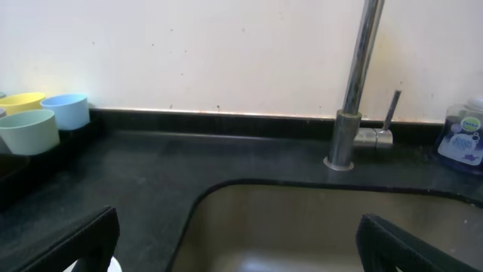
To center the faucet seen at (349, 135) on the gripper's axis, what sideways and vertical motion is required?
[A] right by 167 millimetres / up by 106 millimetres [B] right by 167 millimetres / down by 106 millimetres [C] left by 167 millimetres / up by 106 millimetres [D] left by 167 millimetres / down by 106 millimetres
[B]
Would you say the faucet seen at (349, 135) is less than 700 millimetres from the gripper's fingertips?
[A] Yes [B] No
[A]
